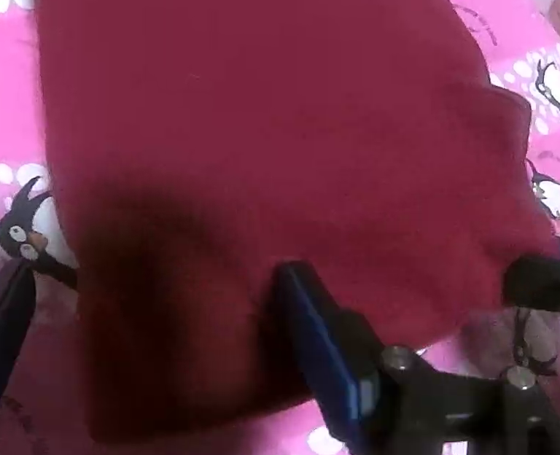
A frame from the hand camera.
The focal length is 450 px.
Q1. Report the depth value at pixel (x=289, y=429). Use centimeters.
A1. 16.5 centimeters.

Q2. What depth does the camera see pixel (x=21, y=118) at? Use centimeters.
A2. 15.6 centimeters.

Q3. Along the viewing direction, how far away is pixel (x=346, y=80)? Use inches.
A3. 6.0 inches.

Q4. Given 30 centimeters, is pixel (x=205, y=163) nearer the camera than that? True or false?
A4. True.

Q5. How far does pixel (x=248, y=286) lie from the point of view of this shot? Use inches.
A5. 5.0 inches.

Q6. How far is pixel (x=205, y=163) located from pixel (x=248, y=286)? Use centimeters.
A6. 3.8 centimeters.

